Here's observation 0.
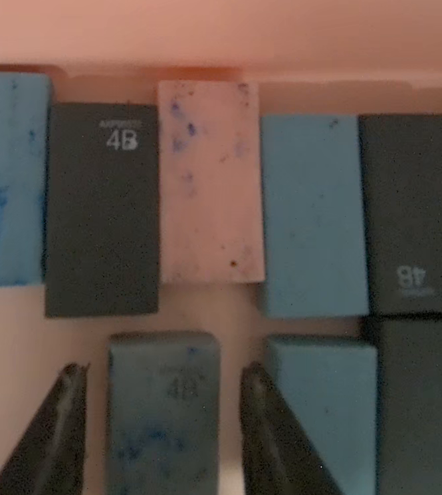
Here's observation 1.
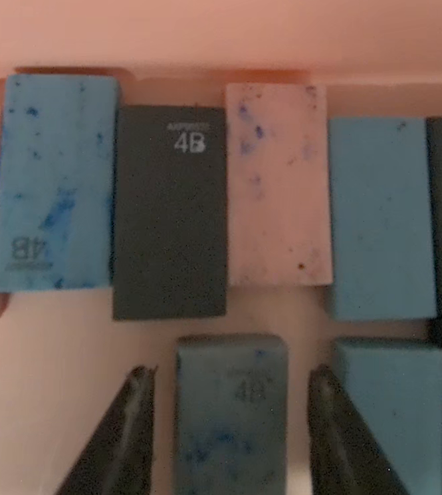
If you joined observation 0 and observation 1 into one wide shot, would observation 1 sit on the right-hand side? No.
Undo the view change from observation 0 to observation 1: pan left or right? Right.
